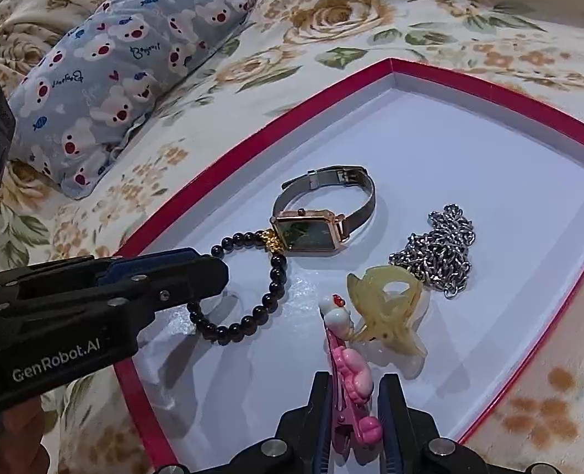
Prompt: Which sits in front relative to the camera, pixel (279,53) or pixel (160,224)?
Response: pixel (160,224)

Prompt: Which is the more distant of pixel (308,468) and pixel (403,312)?
Response: pixel (403,312)

Prompt: Let me know how far beyond pixel (119,270) pixel (228,62) sits along the viewing direction. Answer in meters.
Response: 0.409

Prompt: In this picture, how far from the camera is pixel (577,366), in meters?
Response: 0.092

